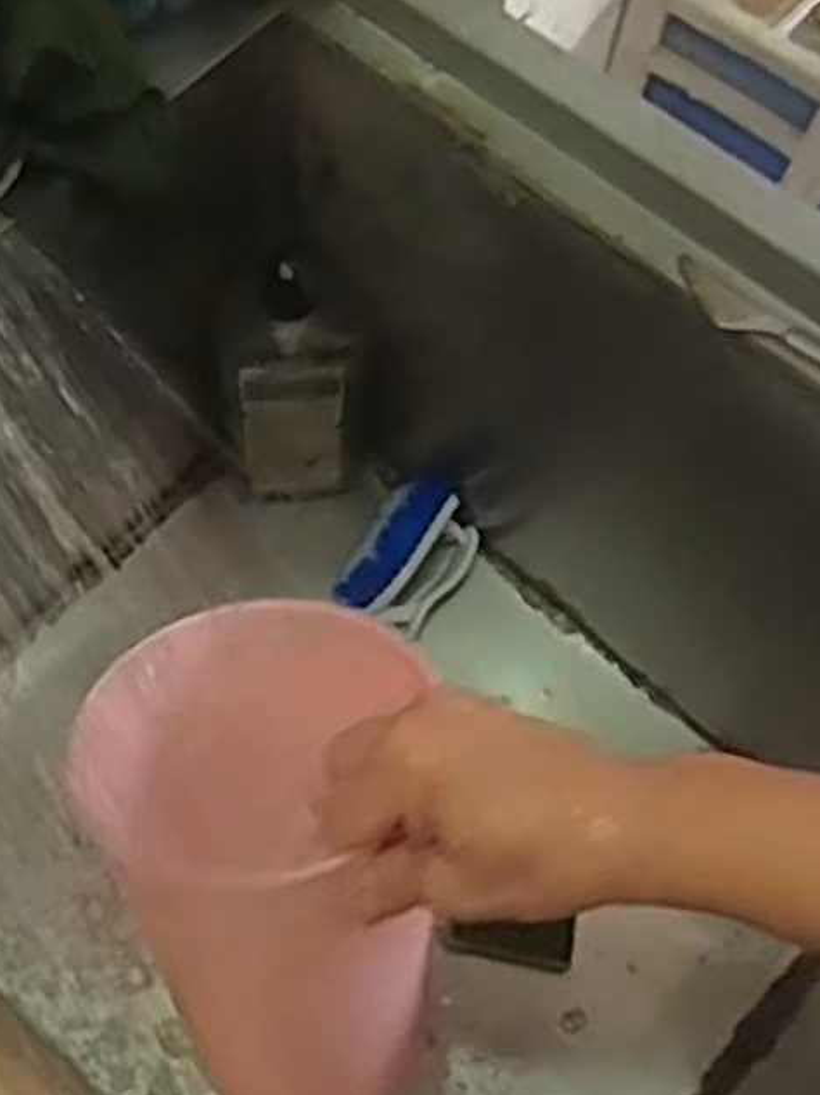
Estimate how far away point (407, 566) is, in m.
0.865
